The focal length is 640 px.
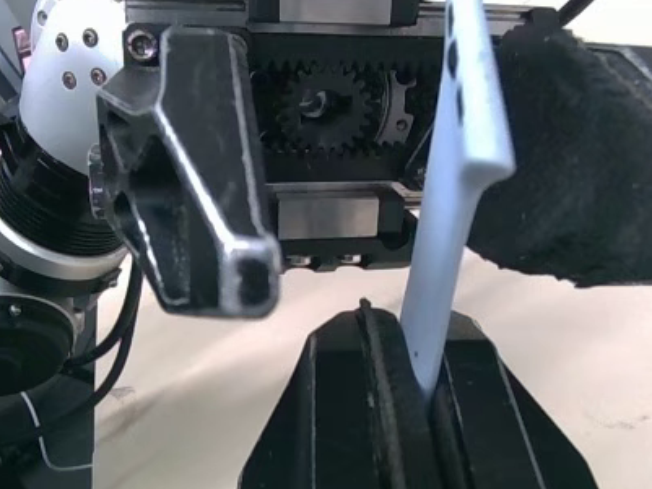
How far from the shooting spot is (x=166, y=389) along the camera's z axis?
0.342m

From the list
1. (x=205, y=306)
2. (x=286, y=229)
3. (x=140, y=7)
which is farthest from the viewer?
(x=286, y=229)

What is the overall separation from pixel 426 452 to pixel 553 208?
29 mm

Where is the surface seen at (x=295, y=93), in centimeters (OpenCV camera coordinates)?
(-0.6, -2.9, 12.1)

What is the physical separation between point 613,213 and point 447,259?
0.018 metres

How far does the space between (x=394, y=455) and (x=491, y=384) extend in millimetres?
15

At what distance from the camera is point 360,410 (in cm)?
6.6

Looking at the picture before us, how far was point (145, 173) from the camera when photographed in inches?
2.96

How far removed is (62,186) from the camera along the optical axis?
22.7 cm

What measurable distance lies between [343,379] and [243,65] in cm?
4.6

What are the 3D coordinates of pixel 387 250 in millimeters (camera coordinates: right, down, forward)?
(13, 1, 135)

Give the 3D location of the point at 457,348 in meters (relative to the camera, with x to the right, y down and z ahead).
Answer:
(0.015, 0.012, 0.074)

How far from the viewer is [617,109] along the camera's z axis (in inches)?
2.62

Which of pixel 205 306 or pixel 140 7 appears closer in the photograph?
pixel 205 306

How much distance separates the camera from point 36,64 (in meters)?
0.205

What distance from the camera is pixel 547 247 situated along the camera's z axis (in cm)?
6.8

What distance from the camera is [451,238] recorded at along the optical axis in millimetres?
63

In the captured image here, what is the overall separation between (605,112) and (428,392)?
3.5 centimetres

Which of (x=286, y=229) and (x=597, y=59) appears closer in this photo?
(x=597, y=59)

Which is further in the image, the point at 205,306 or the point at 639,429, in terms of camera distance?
the point at 639,429

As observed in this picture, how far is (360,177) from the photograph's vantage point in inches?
5.19

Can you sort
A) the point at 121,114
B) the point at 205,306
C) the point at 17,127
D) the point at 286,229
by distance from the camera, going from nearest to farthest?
the point at 205,306, the point at 121,114, the point at 286,229, the point at 17,127

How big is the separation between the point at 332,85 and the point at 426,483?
82mm
